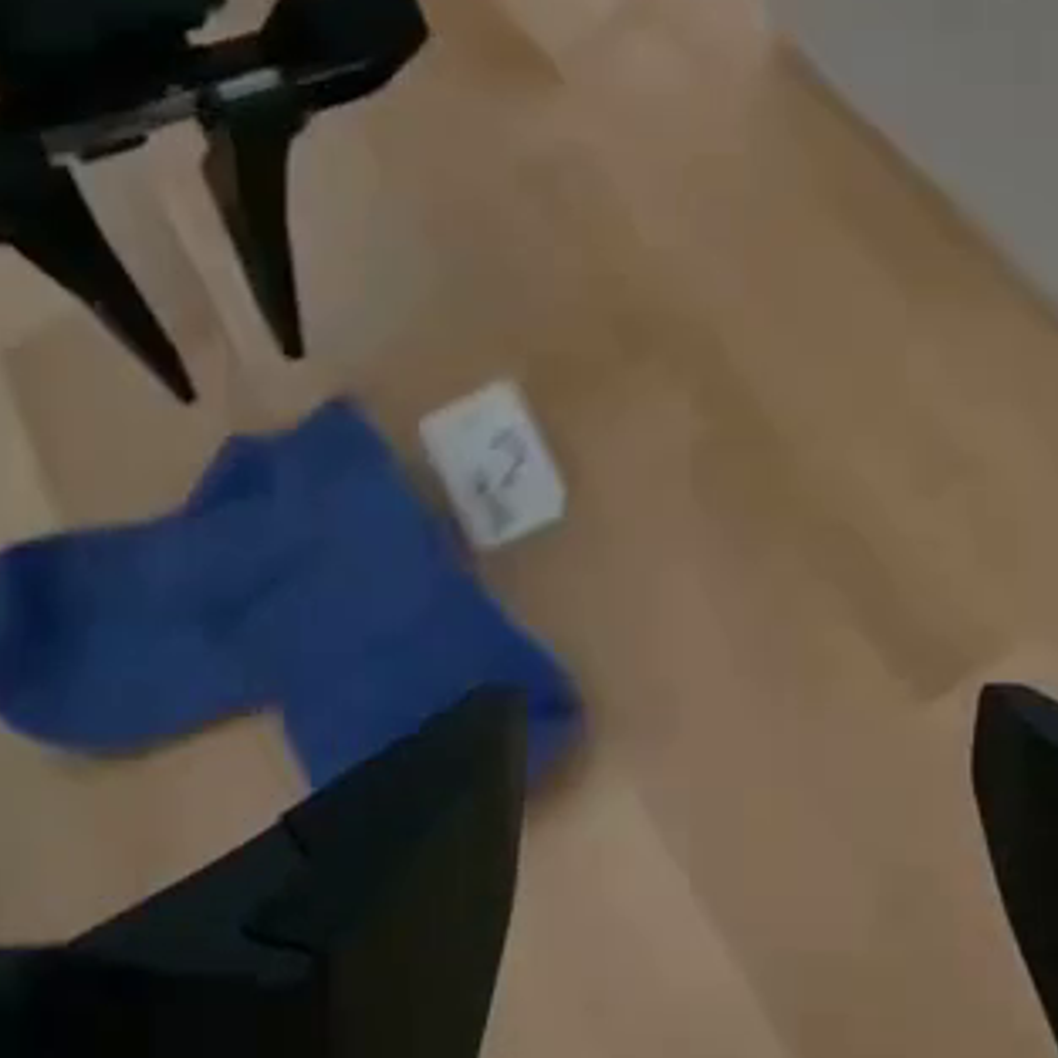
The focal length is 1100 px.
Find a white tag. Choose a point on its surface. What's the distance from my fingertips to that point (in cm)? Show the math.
Where the fingertips would meet: at (745, 723), depth ≈ 10.9 cm
White tag: at (488, 451), depth ≈ 38.9 cm
Forward = object depth − fingertip depth = 38.9 − 10.9 = 28.0 cm
Right of the fingertips ≈ -6.4 cm
Down from the fingertips ≈ -4.9 cm
Straight-line distance = √(forward² + right² + down²) = √(28.0² + (-6.4)² + (-4.9)²) = 29.1 cm
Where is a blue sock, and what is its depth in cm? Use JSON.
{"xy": [285, 599], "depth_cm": 34.8}
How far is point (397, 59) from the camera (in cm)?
34.4
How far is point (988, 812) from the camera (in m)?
0.10
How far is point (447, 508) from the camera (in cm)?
38.1
